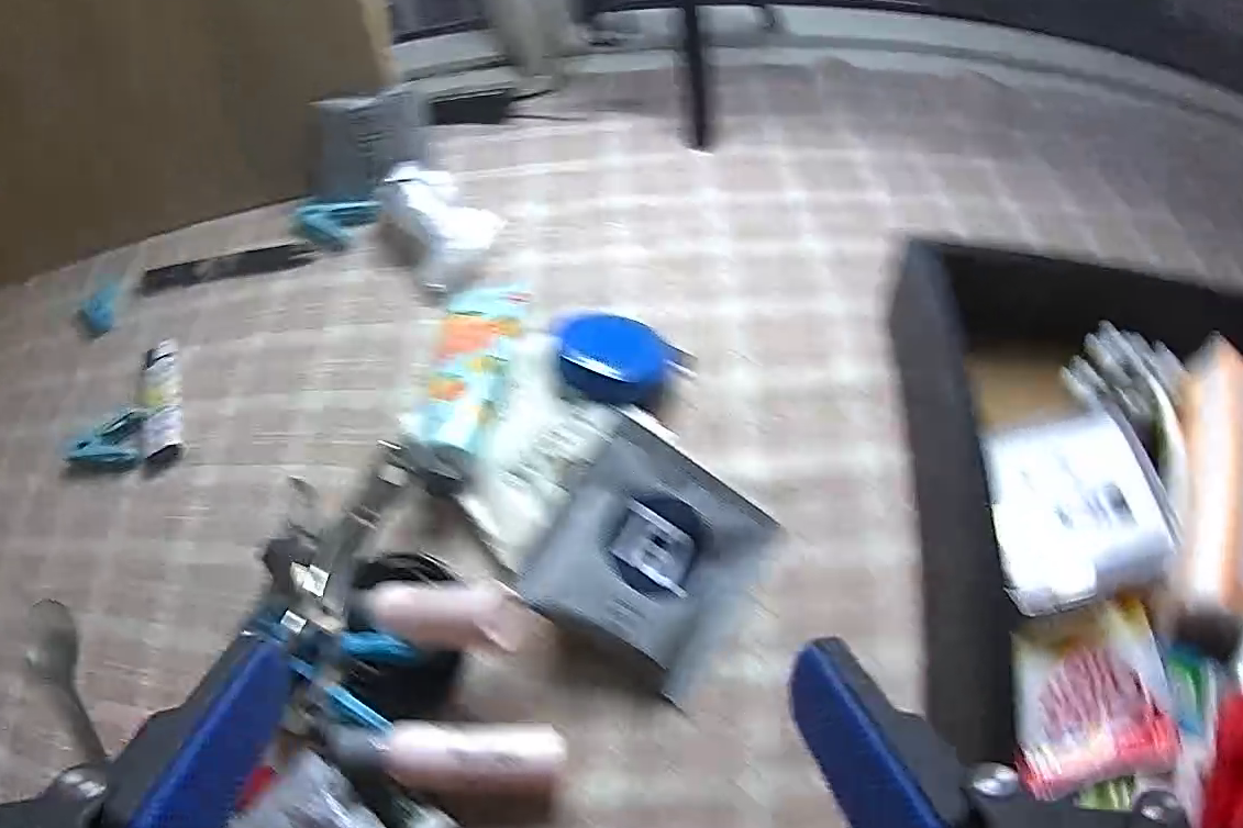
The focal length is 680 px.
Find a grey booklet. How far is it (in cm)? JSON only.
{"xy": [644, 559], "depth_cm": 21.6}
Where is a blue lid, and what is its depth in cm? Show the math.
Location: (611, 356)
Opposite edges: (559, 346), (667, 373)
Span in pixels = sqrt((667 - 559)^2 + (373 - 346)^2) = 111 px
Actual span ≈ 4.3 cm
Depth = focal length * actual span / span in pixels = 680 * 4.3 / 111 = 26.3 cm
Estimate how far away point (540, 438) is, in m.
0.255
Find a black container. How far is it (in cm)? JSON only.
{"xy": [929, 424], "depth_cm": 21.4}
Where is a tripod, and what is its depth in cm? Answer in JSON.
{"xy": [689, 6], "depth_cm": 35.7}
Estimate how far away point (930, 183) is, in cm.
30.0
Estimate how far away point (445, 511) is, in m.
0.246
